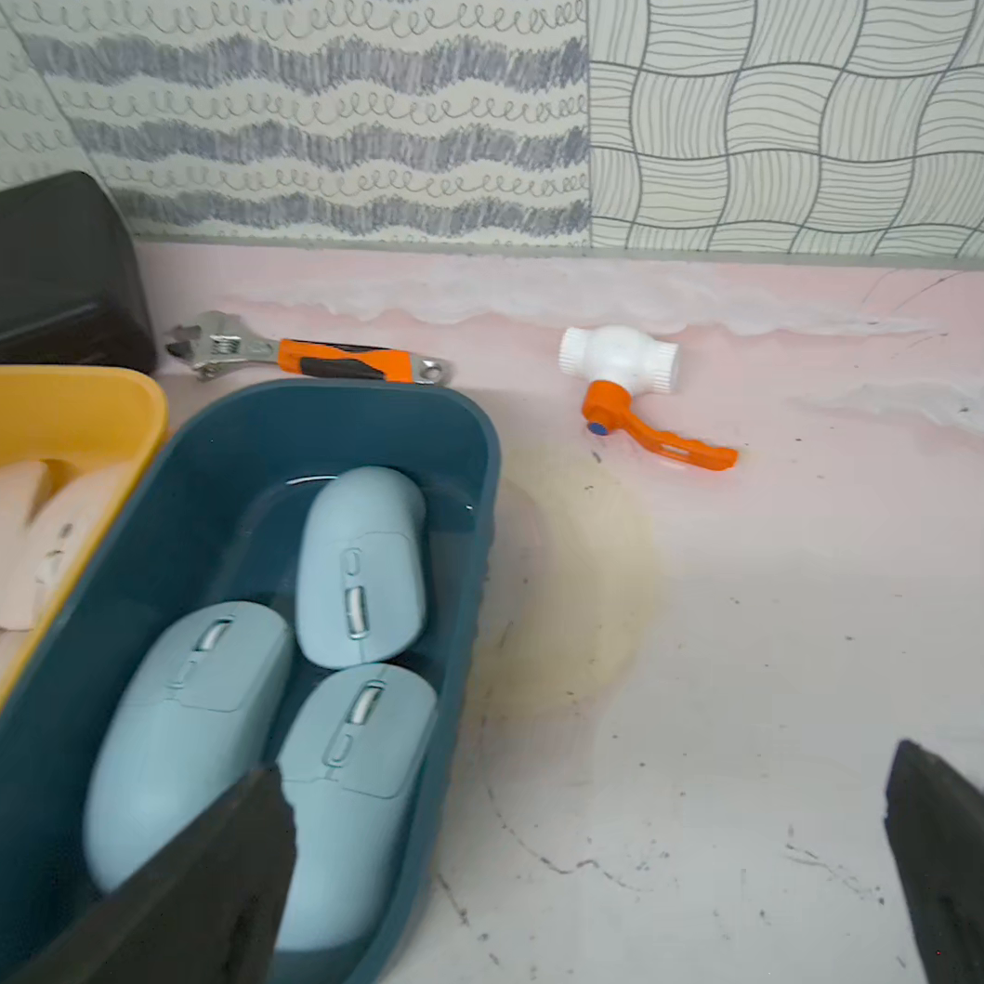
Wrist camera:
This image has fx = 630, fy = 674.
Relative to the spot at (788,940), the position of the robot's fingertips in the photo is higher.
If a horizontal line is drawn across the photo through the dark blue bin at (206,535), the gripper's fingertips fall below it.
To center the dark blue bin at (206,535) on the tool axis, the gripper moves 20 cm to the left and 10 cm down.
